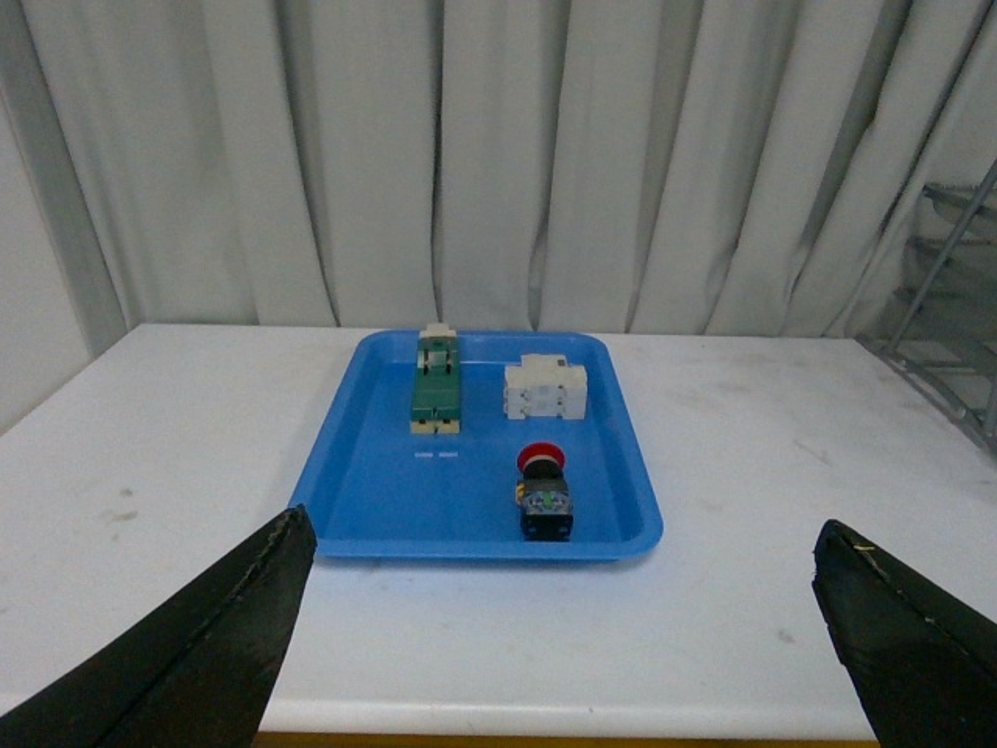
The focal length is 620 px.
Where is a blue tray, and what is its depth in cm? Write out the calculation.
Position in the image: (385, 491)
Edge pixels: (314, 443), (637, 447)
Apparent size = √((637 − 314)² + (447 − 443)²) = 323 px
Actual size ≈ 25.7 cm
Depth = focal length × actual size ÷ apparent size = 620 × 25.7 ÷ 323 = 49.3 cm
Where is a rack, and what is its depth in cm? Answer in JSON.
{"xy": [943, 343], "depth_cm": 65.1}
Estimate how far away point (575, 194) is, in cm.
63.6
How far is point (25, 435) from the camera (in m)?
0.55
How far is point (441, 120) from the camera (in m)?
0.60
